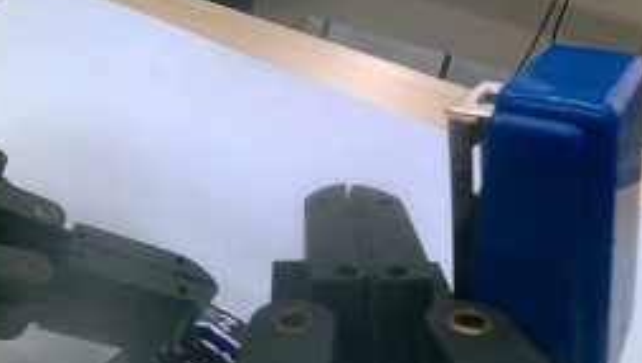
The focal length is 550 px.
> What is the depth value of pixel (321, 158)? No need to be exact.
28 centimeters
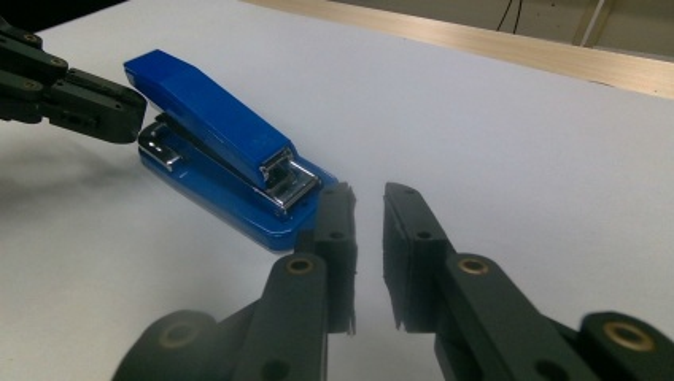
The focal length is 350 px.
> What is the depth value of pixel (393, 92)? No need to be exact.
25 centimeters
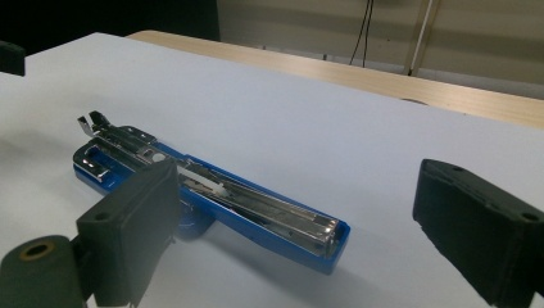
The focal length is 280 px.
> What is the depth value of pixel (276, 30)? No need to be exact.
147 centimeters
